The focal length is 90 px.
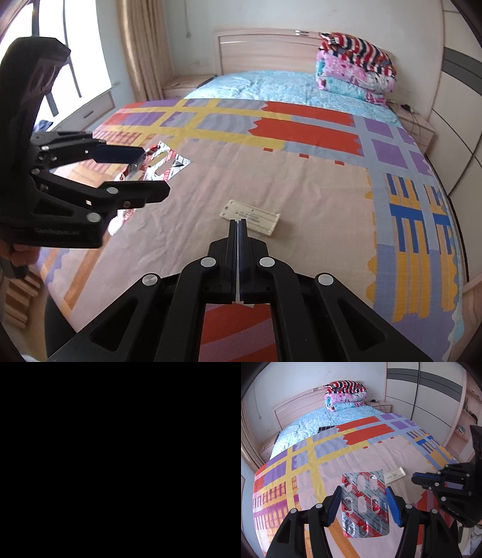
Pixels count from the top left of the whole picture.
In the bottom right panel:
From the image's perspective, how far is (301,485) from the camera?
7.27 inches

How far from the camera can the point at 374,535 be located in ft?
0.28

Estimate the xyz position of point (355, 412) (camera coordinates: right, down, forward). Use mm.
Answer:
(-115, -712, 1115)

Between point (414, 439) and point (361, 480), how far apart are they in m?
0.27

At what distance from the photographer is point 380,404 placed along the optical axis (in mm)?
1580

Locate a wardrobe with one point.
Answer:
[429,392]

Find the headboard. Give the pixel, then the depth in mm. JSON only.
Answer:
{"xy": [298, 405], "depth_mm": 1068}

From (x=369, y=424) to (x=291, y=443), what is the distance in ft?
2.97

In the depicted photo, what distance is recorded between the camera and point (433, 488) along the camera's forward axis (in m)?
0.10

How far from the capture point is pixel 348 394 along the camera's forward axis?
1.08 m

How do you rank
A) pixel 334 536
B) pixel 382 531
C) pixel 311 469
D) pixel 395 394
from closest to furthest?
pixel 382 531, pixel 334 536, pixel 311 469, pixel 395 394

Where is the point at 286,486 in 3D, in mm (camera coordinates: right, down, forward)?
(-206, 58, 178)

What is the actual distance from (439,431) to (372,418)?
1.52 metres

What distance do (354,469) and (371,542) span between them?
0.16 m

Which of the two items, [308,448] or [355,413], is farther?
[355,413]

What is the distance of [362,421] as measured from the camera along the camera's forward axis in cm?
35.4

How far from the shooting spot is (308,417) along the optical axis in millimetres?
1181

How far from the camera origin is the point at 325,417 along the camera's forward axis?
3.485ft

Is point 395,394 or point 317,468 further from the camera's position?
point 395,394
